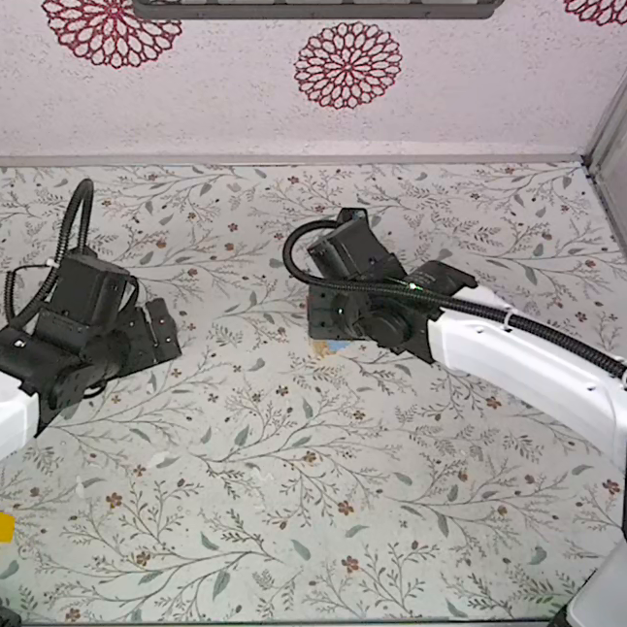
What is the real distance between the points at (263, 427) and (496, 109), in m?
0.674
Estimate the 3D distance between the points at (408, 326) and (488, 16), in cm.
53.4
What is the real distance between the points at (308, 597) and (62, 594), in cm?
27.5
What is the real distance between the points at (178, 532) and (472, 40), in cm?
82.6
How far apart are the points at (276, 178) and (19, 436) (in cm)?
74.3
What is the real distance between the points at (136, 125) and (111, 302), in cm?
62.3
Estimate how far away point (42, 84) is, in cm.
116.0
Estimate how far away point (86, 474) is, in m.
0.897
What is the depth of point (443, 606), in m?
0.801
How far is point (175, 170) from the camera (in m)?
1.240
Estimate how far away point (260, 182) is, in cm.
121.7
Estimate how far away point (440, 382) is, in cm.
97.8
